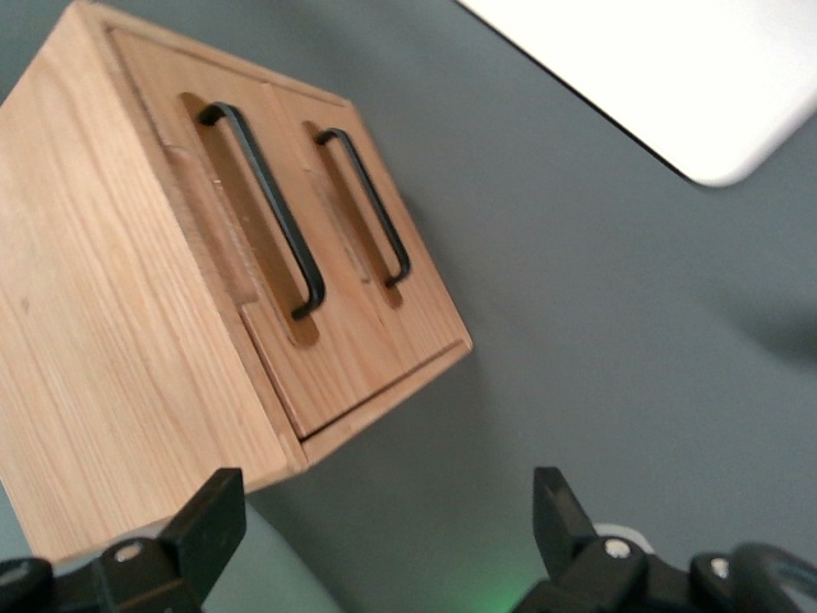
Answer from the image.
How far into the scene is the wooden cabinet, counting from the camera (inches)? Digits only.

11.8

